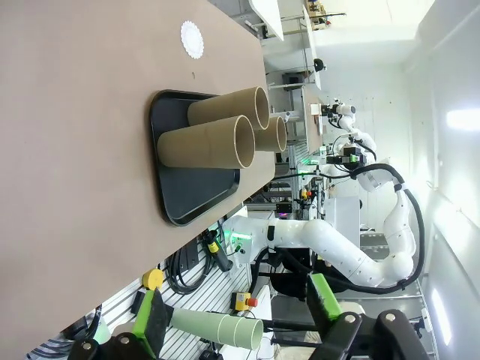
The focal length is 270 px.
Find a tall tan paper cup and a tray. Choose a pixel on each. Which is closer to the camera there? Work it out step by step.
Tall tan paper cup: pixel (249, 103), depth ≈ 48.4 cm
Tray: pixel (189, 191), depth ≈ 55.6 cm
Depths: 48.4 < 55.6
Closer: tall tan paper cup
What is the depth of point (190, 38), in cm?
52.9
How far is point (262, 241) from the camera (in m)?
1.03
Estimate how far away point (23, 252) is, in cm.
23.5
